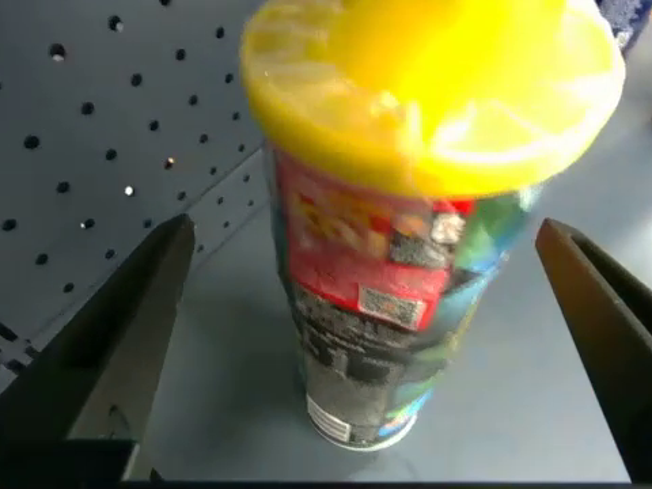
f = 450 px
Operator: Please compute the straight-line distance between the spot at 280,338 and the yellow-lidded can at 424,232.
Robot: approximately 216 mm
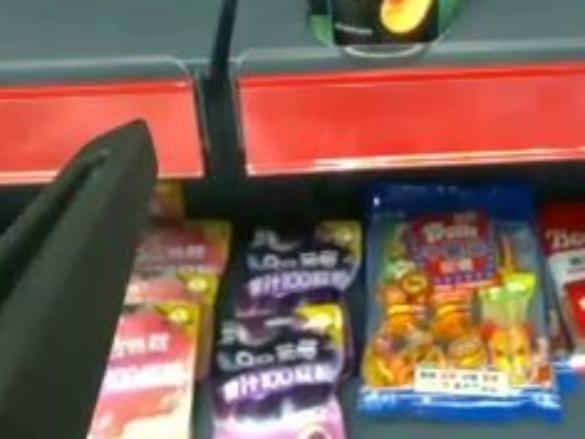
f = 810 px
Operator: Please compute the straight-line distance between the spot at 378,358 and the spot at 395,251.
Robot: approximately 107 mm
